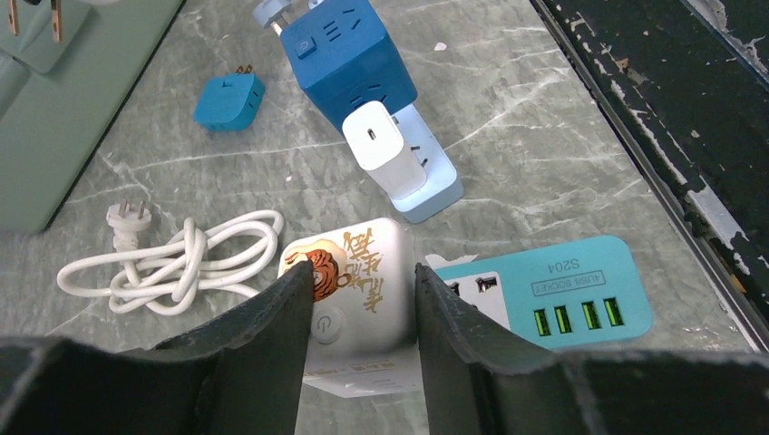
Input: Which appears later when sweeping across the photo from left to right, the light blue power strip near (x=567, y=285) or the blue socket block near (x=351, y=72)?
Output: The light blue power strip.
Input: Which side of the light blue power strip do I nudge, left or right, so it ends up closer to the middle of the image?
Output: Right.
